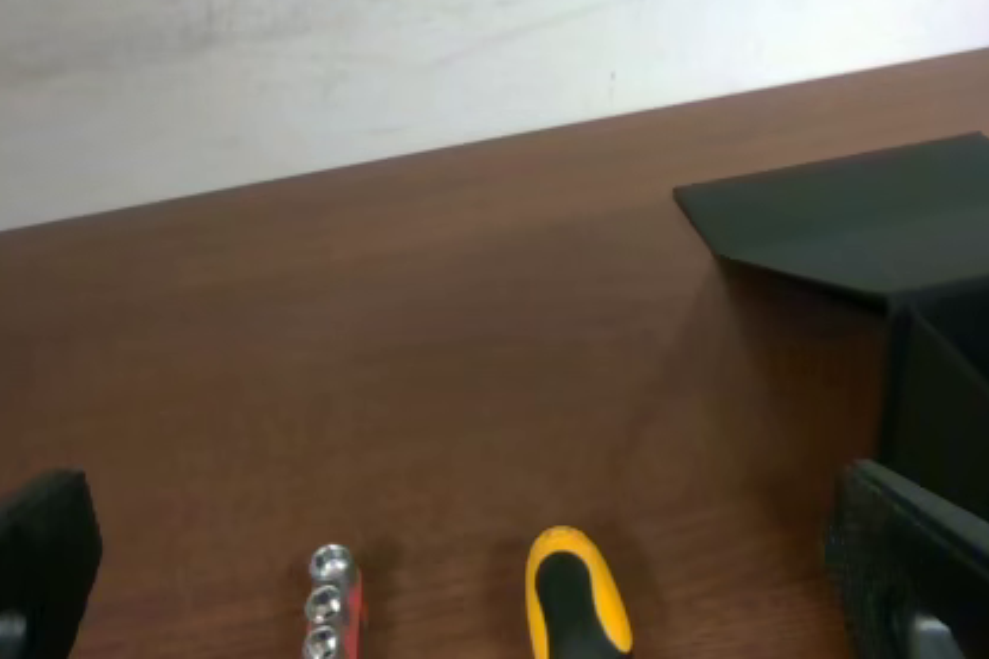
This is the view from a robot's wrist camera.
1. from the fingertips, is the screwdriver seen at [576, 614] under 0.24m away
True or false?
true
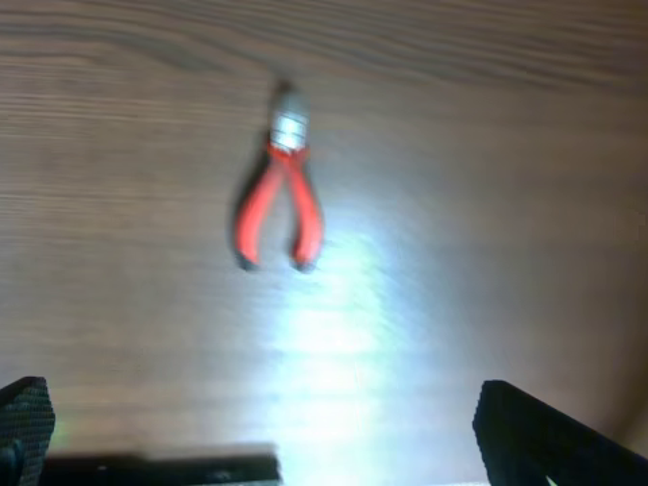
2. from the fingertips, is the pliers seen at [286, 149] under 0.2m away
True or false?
true
